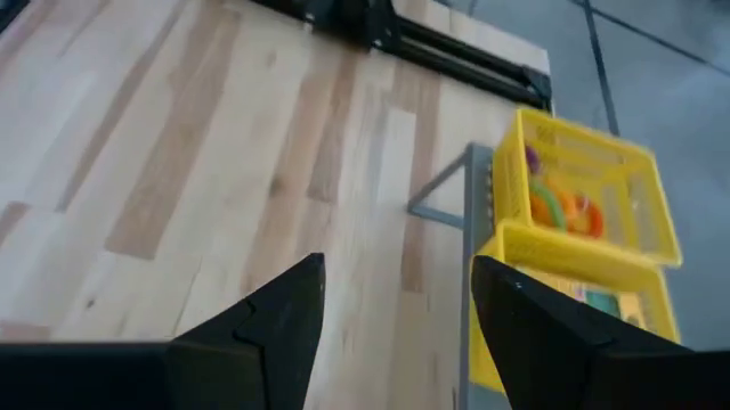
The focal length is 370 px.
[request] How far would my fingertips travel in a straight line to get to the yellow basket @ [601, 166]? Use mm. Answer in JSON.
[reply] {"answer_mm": 324}
